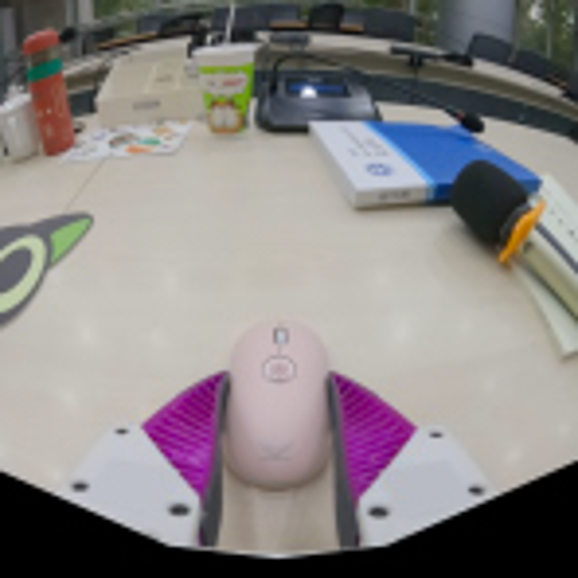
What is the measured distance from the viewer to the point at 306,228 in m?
0.317

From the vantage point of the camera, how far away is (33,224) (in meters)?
0.306

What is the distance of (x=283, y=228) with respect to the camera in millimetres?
315

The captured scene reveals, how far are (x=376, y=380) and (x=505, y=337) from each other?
119mm

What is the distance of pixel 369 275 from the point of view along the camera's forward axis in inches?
10.86

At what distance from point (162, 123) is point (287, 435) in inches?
21.79

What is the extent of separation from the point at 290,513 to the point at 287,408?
6.5cm

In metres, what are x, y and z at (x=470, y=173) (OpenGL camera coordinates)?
(0.173, 0.104, -0.277)

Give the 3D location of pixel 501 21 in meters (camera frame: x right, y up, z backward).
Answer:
(2.355, 2.734, -2.184)

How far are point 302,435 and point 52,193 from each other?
42.1 cm

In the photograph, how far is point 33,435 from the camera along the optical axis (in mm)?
159

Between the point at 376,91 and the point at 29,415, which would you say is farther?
the point at 376,91

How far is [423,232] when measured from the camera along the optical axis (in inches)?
12.58

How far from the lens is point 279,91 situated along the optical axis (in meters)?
0.485

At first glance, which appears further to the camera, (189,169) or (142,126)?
(142,126)

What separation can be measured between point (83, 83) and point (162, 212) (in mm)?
1614

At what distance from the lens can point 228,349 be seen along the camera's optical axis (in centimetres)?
22.3

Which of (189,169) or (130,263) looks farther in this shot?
(189,169)

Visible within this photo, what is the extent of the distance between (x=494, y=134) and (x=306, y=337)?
2.207 ft

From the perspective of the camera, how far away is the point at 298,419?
5.85 inches

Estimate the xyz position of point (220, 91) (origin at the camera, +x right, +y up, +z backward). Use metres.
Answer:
(-0.091, 0.262, -0.397)

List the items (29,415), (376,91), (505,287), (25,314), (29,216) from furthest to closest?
(376,91), (29,216), (505,287), (25,314), (29,415)

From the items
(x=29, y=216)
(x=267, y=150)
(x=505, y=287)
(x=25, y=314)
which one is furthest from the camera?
(x=267, y=150)
